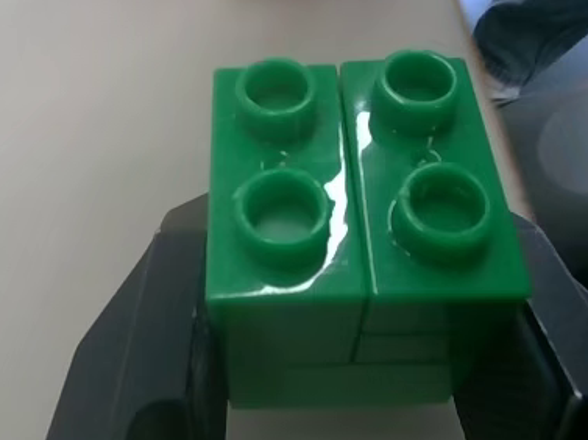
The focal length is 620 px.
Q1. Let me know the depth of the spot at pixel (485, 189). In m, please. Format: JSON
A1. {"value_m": 0.072}

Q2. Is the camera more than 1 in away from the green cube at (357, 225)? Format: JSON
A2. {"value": true}

